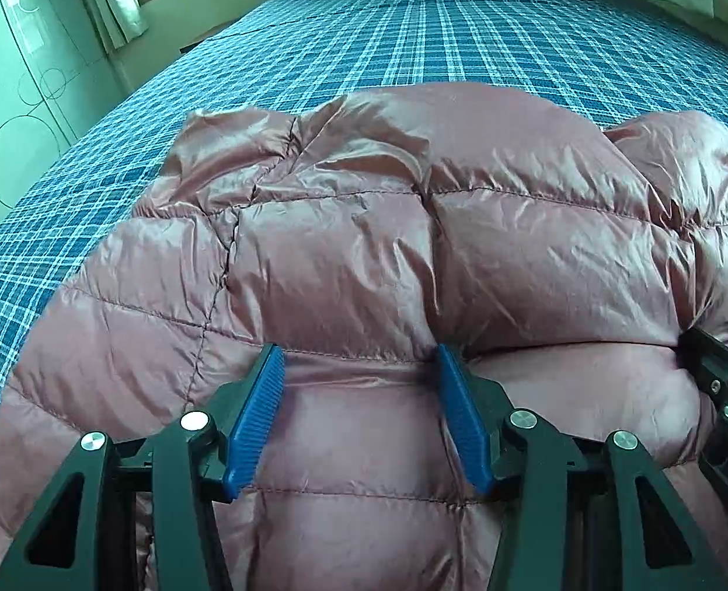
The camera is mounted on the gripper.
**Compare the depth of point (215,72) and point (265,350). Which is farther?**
point (215,72)

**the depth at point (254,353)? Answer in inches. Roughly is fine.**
4

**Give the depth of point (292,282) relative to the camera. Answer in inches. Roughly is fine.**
4

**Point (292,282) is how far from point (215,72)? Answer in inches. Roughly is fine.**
20

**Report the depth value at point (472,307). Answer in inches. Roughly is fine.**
4

